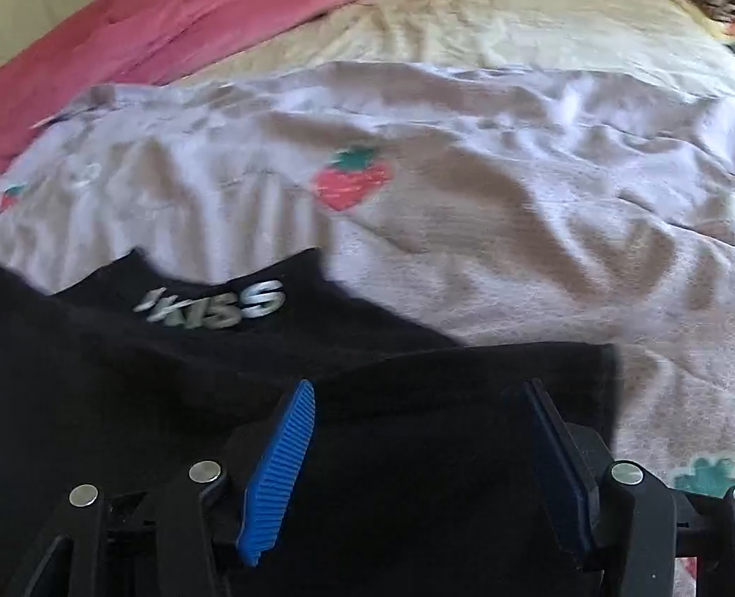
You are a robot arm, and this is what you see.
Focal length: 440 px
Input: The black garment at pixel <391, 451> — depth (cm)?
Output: 15.4 cm
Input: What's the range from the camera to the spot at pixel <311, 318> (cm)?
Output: 21.2 cm
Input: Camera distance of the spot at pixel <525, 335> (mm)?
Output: 191 mm
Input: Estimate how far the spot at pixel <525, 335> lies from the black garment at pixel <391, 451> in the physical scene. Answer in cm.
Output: 8.4 cm
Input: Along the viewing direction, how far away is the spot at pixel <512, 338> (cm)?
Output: 19.3 cm
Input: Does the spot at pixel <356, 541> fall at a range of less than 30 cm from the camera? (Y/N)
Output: Y
